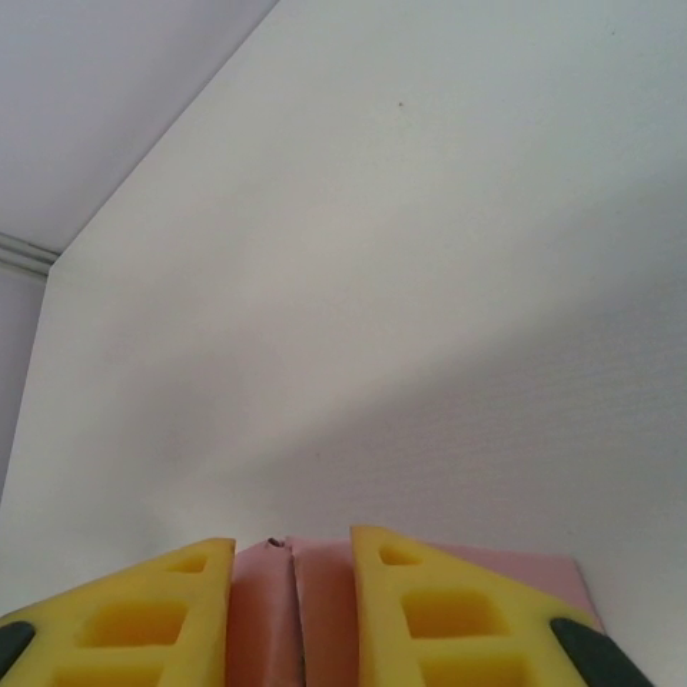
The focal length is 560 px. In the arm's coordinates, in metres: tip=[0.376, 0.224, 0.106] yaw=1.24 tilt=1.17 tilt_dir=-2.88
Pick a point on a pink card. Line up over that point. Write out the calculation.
Pink card: at (291, 616)
Spot straight below the gripper: (571, 565)
Gap right in the image ~ 0.011 m, ignoring height (the point only appears left of the landing spot because of the viewpoint)
Gap up in the image ~ -0.009 m
Image right, in the arm's axes = (cos(yaw), sin(yaw)) = (cos(1.24), sin(1.24)) = (0.325, 0.946)
Image up, in the arm's axes = (-sin(yaw), cos(yaw)) = (-0.946, 0.325)
Move = gap right * image right + gap up * image up = 0.011 * (0.325, 0.946) + (-0.009) * (-0.946, 0.325) = (0.012, 0.007) m
New position = tip + move = (0.376, 0.224) + (0.012, 0.007) = (0.388, 0.231) m
Length of the move = sqrt(0.012**2 + 0.007**2) = 0.014 m
Lined up already (within 0.02 m)? 0.014 < 0.02, so yes
